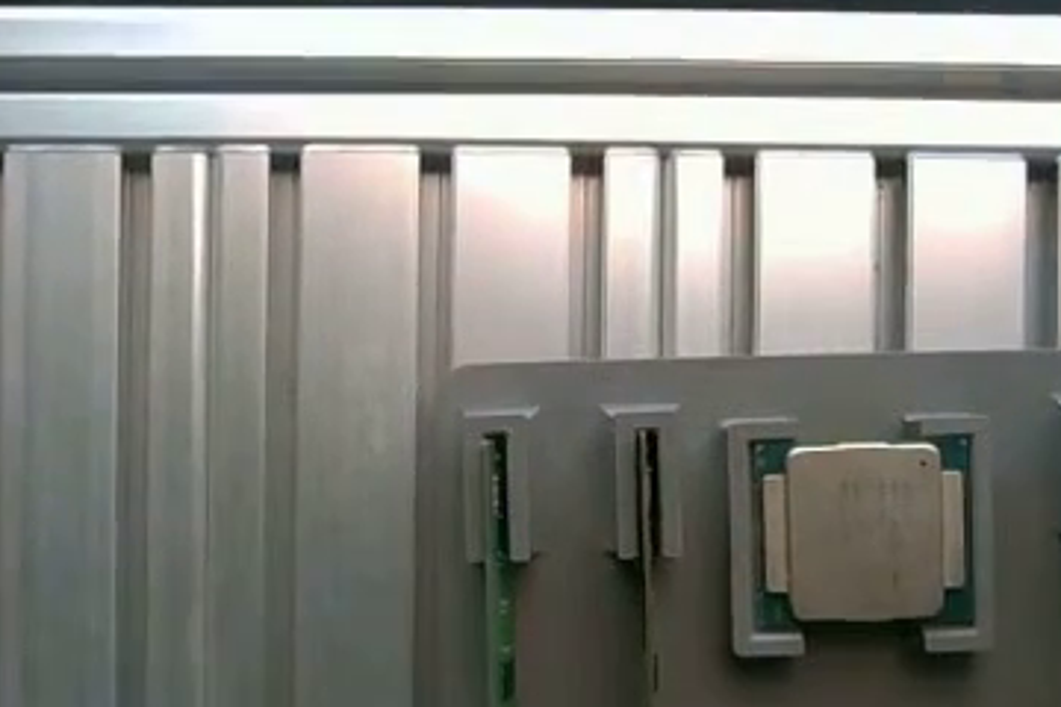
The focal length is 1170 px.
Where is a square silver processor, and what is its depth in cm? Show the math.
Position in the image: (865, 502)
Edge pixels: (863, 443), (867, 619)
Size in the image = √((867 - 863)² + (619 - 443)²) = 176 px
True size ≈ 4.3 cm
Distance = focal length · true size / size in the image = 1170 · 4.3 / 176 = 28.6 cm
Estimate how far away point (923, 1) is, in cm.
116.1
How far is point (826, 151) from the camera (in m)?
0.305
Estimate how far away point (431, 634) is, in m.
0.303
